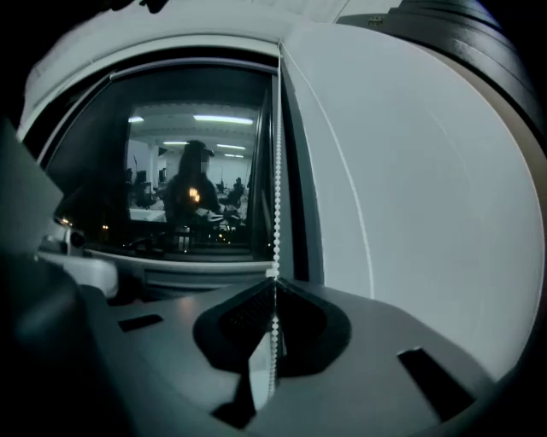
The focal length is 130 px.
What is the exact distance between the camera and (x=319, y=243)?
0.19m

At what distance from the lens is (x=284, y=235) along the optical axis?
0.21m

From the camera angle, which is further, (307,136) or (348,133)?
(307,136)

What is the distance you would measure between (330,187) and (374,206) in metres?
0.08

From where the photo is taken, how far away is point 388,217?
0.10 metres

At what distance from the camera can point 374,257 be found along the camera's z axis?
11.2cm

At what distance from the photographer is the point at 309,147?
0.24 meters

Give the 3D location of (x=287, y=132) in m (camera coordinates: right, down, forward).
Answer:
(0.031, -0.192, 0.265)

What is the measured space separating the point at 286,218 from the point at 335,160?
0.401 ft

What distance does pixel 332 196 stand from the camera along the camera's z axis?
182 millimetres

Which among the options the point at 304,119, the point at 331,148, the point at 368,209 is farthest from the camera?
the point at 304,119

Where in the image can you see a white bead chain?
(277, 153)

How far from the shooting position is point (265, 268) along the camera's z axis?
0.671 ft

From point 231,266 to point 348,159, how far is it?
0.24 meters

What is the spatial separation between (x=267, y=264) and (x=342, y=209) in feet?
0.47

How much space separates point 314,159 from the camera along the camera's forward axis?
22.2 cm

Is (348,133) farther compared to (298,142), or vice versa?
(298,142)

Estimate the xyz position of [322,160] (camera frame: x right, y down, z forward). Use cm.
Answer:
(8.3, -9.5, 20.3)

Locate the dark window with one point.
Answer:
[197,171]
